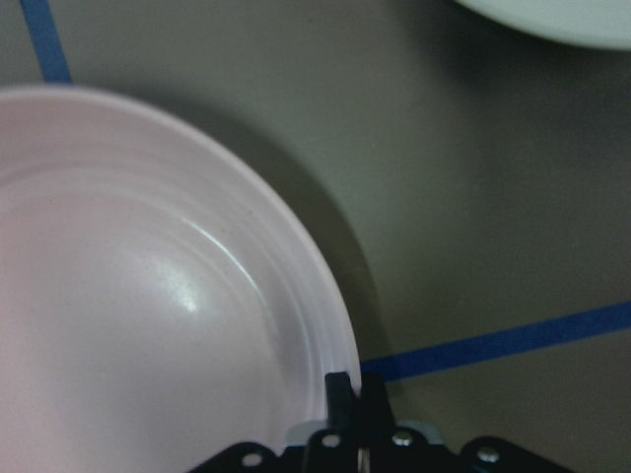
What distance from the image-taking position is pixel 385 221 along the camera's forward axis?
16.5cm

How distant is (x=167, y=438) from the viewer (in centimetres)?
17.1

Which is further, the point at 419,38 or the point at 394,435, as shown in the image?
the point at 419,38

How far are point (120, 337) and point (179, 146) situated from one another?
0.243 ft

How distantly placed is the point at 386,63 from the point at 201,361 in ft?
0.41

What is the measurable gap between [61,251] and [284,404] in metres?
0.10

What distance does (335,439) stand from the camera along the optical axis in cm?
11.3

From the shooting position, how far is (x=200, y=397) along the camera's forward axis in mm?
169

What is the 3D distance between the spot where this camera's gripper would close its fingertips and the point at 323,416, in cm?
1.1

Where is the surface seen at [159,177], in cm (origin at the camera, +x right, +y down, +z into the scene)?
(-5.4, -2.1, 15.6)

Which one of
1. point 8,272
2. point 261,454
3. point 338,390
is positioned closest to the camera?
point 261,454

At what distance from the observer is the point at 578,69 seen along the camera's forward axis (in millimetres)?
150

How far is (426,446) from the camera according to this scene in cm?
11.1

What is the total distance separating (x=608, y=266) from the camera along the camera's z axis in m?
0.16

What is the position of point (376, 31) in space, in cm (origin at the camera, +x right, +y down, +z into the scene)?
(2.0, -7.0, 15.4)

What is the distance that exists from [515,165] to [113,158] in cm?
13.7

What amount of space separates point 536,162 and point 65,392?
0.19m

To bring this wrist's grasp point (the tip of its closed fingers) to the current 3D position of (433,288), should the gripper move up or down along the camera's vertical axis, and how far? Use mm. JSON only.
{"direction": "up", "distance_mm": 39}

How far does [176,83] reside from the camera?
16.2 cm

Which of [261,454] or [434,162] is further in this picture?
[434,162]

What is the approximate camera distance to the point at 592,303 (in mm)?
166

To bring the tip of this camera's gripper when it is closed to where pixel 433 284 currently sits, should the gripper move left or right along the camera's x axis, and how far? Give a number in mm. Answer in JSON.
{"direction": "right", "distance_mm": 30}

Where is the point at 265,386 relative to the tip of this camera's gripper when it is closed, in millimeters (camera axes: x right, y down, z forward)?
(-32, -3, 6)

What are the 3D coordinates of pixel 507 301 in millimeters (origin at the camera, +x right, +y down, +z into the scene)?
(69, 23, 168)

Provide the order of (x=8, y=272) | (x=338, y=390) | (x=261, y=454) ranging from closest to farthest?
(x=261, y=454)
(x=338, y=390)
(x=8, y=272)

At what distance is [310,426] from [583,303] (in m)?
0.11
